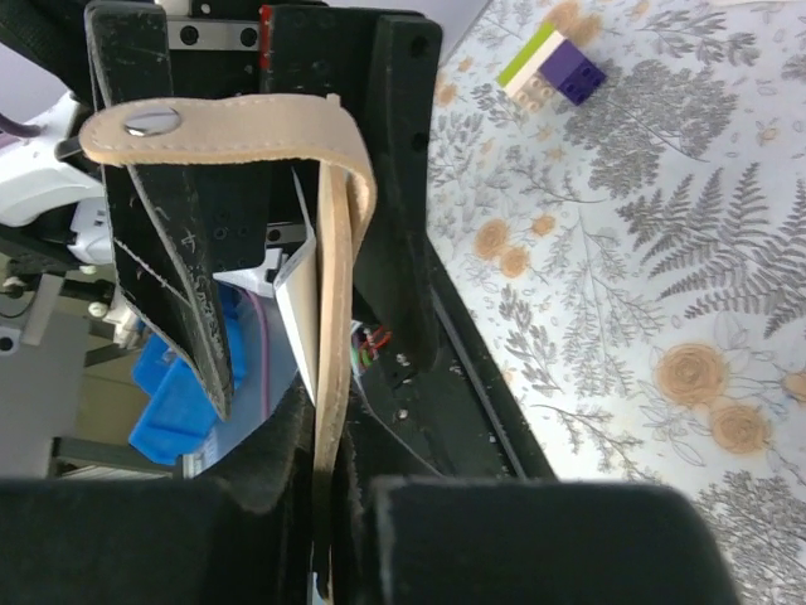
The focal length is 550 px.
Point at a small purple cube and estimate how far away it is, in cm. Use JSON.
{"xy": [568, 69], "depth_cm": 45.0}
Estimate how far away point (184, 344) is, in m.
0.185
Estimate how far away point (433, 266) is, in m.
0.569
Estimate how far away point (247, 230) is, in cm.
21.9
